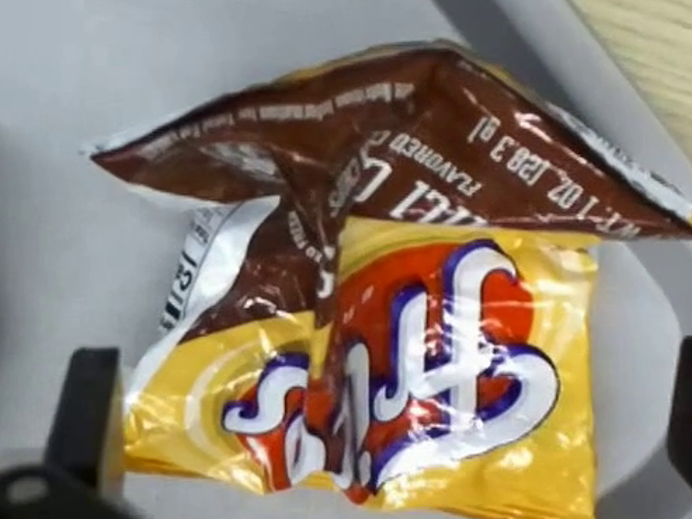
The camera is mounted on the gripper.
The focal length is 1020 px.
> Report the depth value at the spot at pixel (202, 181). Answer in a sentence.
From the lens, the spot at pixel (202, 181) is about 0.190 m away.
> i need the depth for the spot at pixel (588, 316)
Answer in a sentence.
The range from the camera to the spot at pixel (588, 316) is 0.249 m.
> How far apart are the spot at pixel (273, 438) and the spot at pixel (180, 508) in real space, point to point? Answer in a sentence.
The direct distance between the spot at pixel (273, 438) and the spot at pixel (180, 508) works out to 0.046 m.
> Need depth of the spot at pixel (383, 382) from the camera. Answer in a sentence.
Looking through the camera, the spot at pixel (383, 382) is about 0.230 m away.
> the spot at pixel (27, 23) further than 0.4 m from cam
no
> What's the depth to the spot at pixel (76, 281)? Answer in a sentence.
The camera depth at the spot at pixel (76, 281) is 0.246 m.
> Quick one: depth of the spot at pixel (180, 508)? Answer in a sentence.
In this image, the depth of the spot at pixel (180, 508) is roughly 0.259 m.
